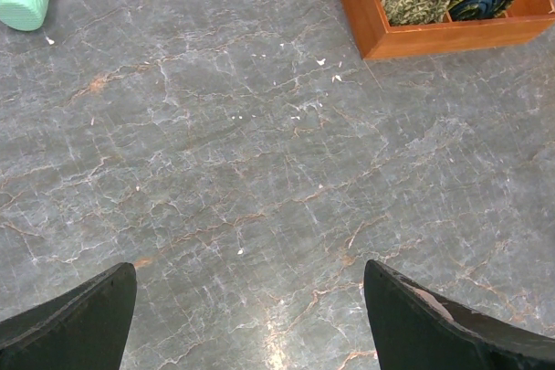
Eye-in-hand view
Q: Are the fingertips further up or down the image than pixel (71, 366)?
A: Up.
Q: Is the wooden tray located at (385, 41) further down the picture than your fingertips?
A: No.
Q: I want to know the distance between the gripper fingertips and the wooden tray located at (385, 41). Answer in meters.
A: 0.362 metres.
